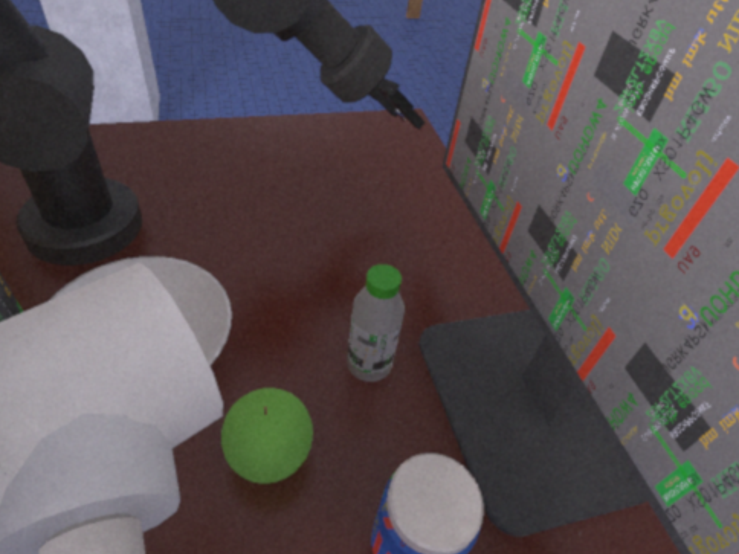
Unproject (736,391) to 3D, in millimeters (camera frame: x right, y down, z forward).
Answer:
(205, 64, 294)

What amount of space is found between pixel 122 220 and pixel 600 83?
521mm

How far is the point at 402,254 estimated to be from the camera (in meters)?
0.661

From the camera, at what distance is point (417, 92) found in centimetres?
269.3

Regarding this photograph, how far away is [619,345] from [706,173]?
140mm

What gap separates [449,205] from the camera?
2.426 ft

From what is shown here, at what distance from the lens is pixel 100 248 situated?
1.924 ft

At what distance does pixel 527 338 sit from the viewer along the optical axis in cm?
57.5

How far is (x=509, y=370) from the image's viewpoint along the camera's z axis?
1.783ft

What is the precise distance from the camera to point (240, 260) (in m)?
0.625

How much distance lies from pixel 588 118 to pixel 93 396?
1.186 ft

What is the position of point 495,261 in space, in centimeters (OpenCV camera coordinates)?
(16.3, -2.0, 66.8)

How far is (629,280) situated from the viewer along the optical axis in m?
0.360

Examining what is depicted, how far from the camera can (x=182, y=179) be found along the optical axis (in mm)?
721

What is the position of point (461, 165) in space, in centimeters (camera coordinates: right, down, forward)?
(10.5, -12.7, 58.2)
